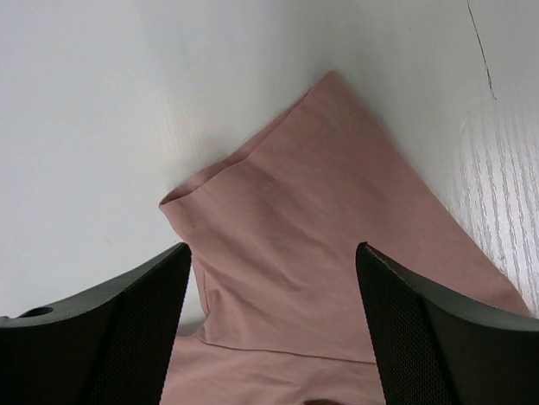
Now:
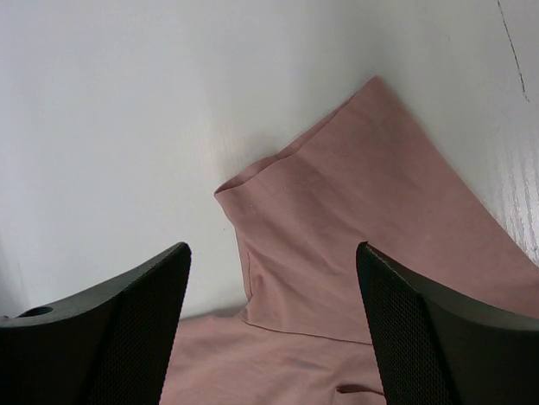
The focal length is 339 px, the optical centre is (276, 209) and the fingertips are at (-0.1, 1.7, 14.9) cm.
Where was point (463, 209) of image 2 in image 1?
[429, 218]
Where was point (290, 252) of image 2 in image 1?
[247, 266]
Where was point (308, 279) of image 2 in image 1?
[268, 294]
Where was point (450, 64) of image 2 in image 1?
[412, 57]
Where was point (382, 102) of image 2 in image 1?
[339, 100]
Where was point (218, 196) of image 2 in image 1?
[164, 208]
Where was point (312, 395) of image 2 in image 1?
out of view
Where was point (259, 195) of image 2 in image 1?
[209, 205]
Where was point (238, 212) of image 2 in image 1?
[187, 225]
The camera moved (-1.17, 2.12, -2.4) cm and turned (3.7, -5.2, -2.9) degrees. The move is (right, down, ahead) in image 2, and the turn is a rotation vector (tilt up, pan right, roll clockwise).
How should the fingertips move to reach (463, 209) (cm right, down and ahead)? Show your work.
Match in image 1: (429, 218)
Lens distortion: small
Corrected for the turn = (429, 218) rotated by (-3.7, 5.2, 2.9) degrees = (467, 250)
Parallax in y = 250 - 209 = 41 px
Pixels from centre = 250 - 209 = 41 px
Depth = (focal length * move down - pixels from centre * move ahead) / parallax = (339 * 2.12 - 41 * (-2.4)) / 41 = (718.68 - (-98.4)) / 41 = 817.08 / 41 = 19.9 cm
Right of the camera = (x - centre x) * depth / focal length = (463 - 276) * 19.9 / 339 = 11.0 cm
Down from the camera = (y - centre y) * depth / focal length = (209 - 209) * 19.9 / 339 = 0.0 cm
Offset = (right, down, depth) - fingertips = (11.0, 0.0, 19.9) - (-0.1, 1.7, 14.9) = (11.1, -1.7, 5.0) cm
Between the fingers? no
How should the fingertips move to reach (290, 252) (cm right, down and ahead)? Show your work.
Match in image 1: (247, 266)
Lens distortion: small
Corrected for the turn = (247, 266) rotated by (-3.7, 5.2, 2.9) degrees = (274, 288)
Parallax in y = 288 - 252 = 36 px
Pixels from centre = 288 - 209 = 79 px
Depth = (focal length * move down - pixels from centre * move ahead) / parallax = (339 * 2.12 - 79 * (-2.4)) / 36 = (718.68 - (-189.6)) / 36 = 908.28 / 36 = 25.2 cm
Right of the camera = (x - centre x) * depth / focal length = (290 - 276) * 25.2 / 339 = 1.0 cm
Down from the camera = (y - centre y) * depth / focal length = (252 - 209) * 25.2 / 339 = 3.2 cm
Offset = (right, down, depth) - fingertips = (1.0, 3.2, 25.2) - (-0.1, 1.7, 14.9) = (1.1, 1.5, 10.3) cm
Between the fingers? no
